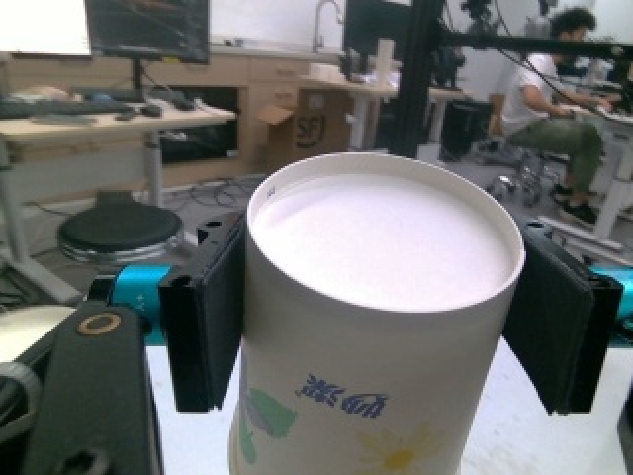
A straight line from the surface at 291,161 to the surface at 351,414 would be 9 ft long.
The surface at 562,129 has a depth from the camera of 9 ft.
The camera depth at the surface at 509,196 is 10 ft.
The nearer to the camera, of the surface at 351,414 and the surface at 390,78, is the surface at 351,414.
The camera sees the surface at 626,216 at a depth of 10 ft.
The surface at 444,92 lies at roughly 9 ft from the camera.
Relative to the camera, the surface at 291,161 sits at a depth of 9 ft.
